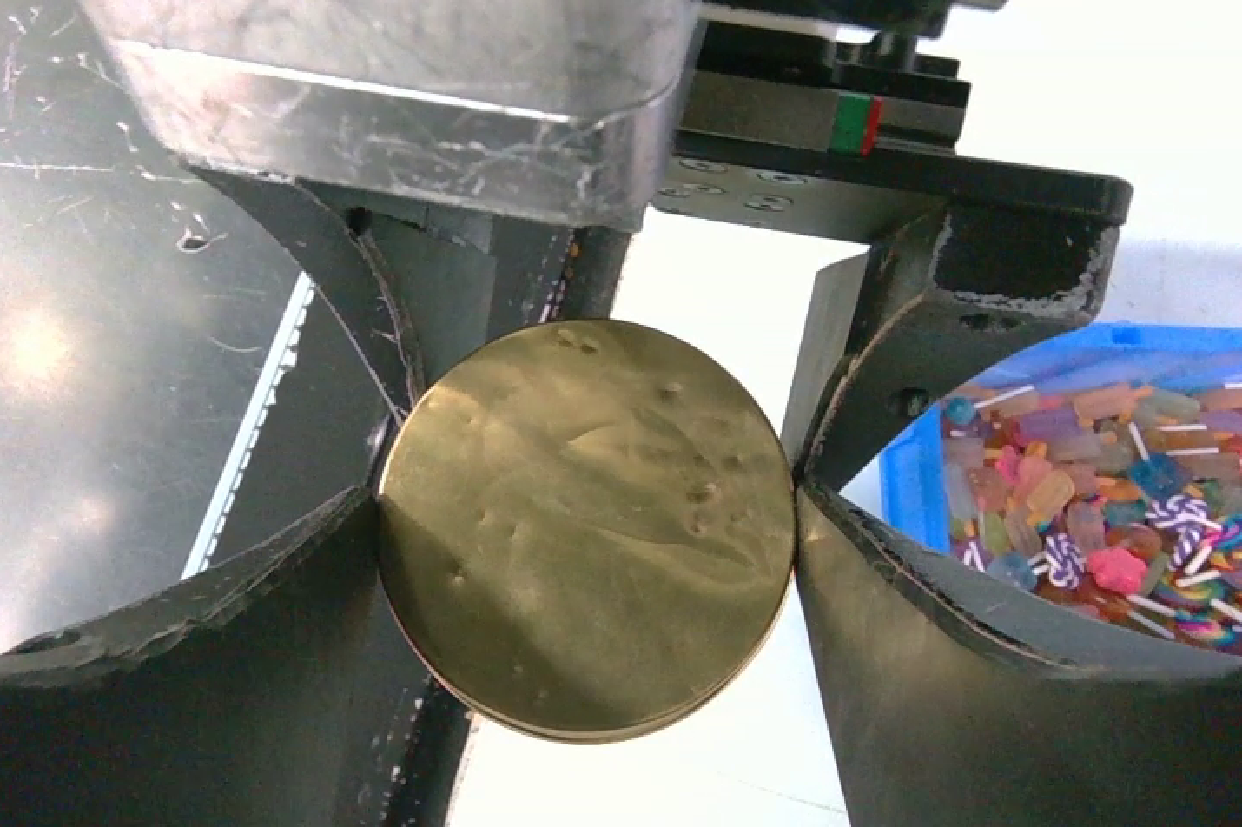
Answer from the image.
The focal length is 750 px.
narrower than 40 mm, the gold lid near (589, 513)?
nope
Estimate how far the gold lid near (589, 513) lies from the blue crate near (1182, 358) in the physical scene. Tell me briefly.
The distance is about 325 mm.
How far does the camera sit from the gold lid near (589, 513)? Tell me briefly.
142 mm from the camera.
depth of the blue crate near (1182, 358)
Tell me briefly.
About 328 mm.
